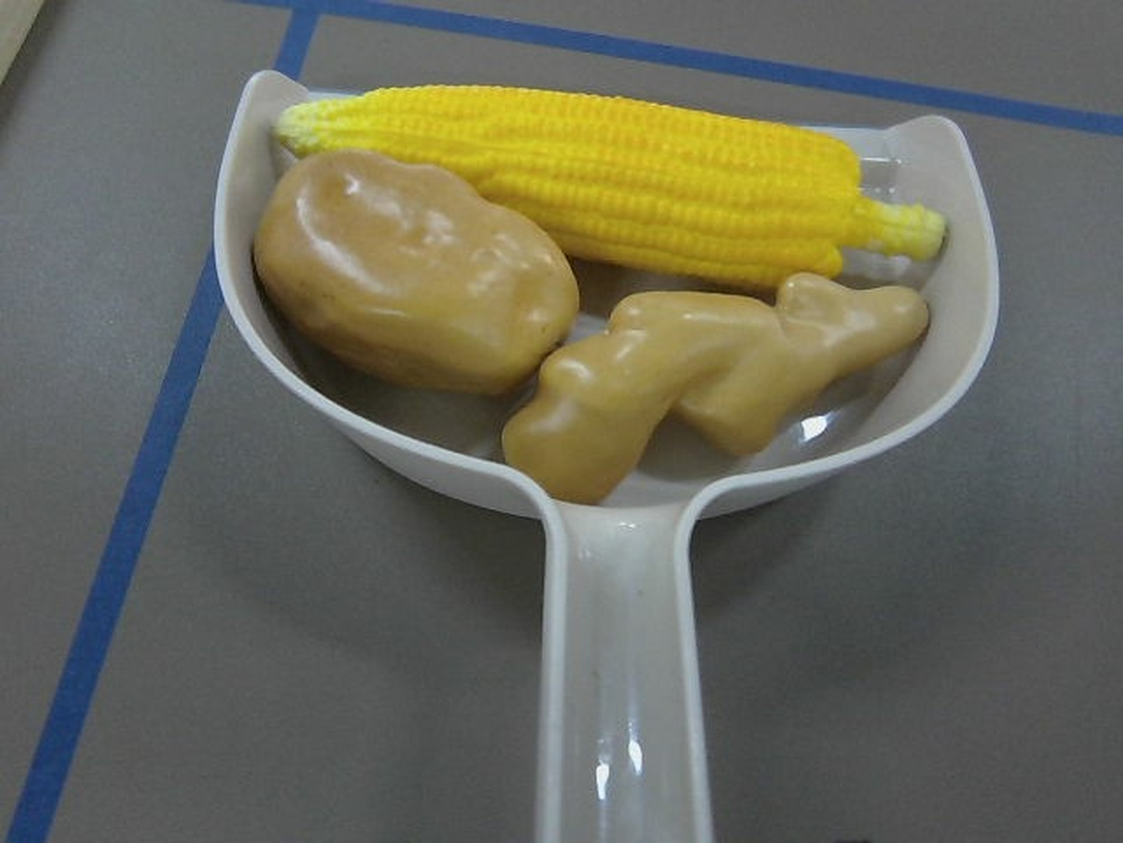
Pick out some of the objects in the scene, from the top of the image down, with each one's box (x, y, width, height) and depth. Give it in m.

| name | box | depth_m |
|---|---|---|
| yellow corn cob | [275, 86, 671, 200] | 0.229 |
| tan ginger root | [504, 274, 424, 230] | 0.214 |

